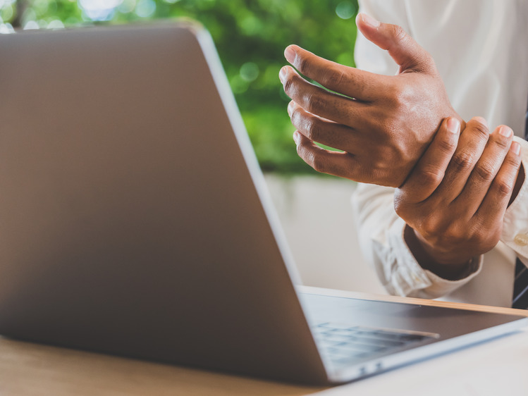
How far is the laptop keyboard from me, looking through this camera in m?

0.513 m.

